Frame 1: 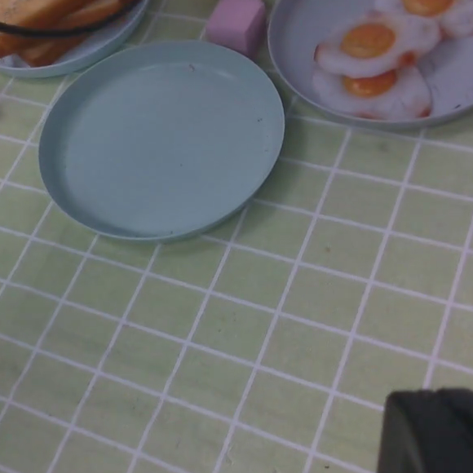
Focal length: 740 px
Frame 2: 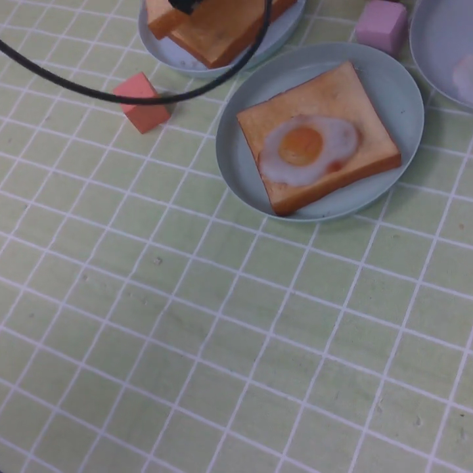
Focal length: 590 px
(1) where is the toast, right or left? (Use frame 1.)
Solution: left
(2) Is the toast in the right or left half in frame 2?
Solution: right
